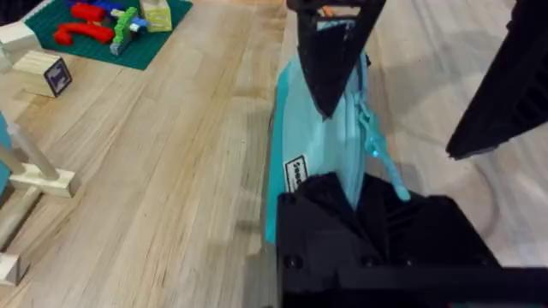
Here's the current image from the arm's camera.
Tell me the distance between the small wooden block at (47, 73) and the point at (505, 85). Report lengths in cm. A rough figure will do. -> 35 centimetres
How far away from the viewer does the point at (374, 109) sit (cm)? A rough figure will do. -> 36 centimetres
I want to know how far the small wooden block at (47, 73) is from the camera. Report lengths in cm. A rough figure will do. -> 29 centimetres
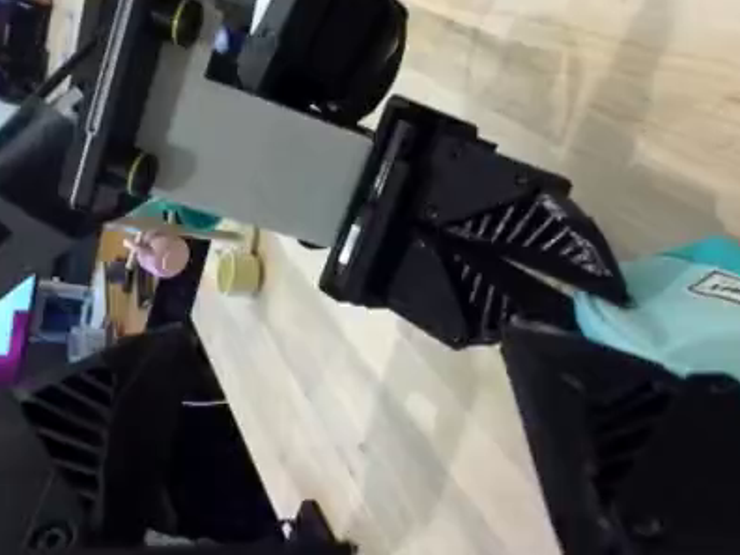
Tell me the distance between the point at (473, 195) and the point at (673, 552). Report lengths in cm. A rough figure will do. -> 21 centimetres
How far away from the viewer does the point at (696, 210) sit (cm)? A rough figure will do. -> 35 centimetres
I want to know how far the point at (378, 2) is from the camera. Report lengths in cm. A rough figure will do. -> 36 centimetres
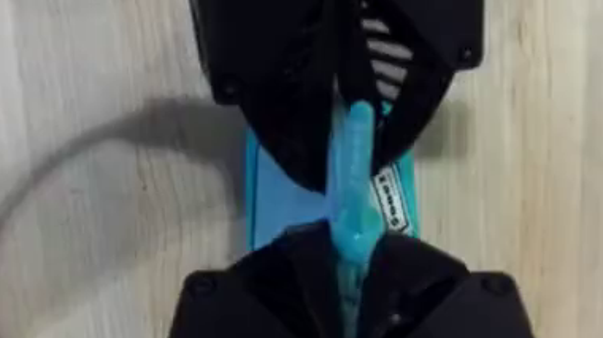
Tell me the distance between the point at (600, 256) and the bag at (351, 181). Report lengths in cm. A rough figure will do. -> 19 centimetres
How far away from the viewer does the bag at (351, 181) sit (cm)? A rough figure will do. -> 20 centimetres
I want to know how far the point at (149, 97) is from the camera. Report lengths in cm. A rough figure will do. -> 28 centimetres
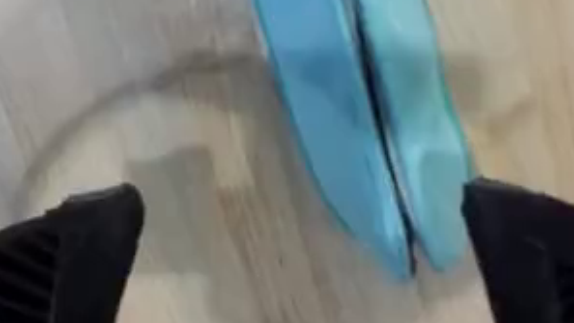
Tell me the distance between the bag at (346, 66) and the point at (335, 70). Report lengths in cm. A rough figure will do. -> 1 centimetre
How far away from the viewer does the point at (205, 289) sit (cm)? A rough figure will do. -> 39 centimetres
I want to know how far the bag at (346, 66) is from the camera. Report lengths in cm. A rough figure will do. -> 29 centimetres
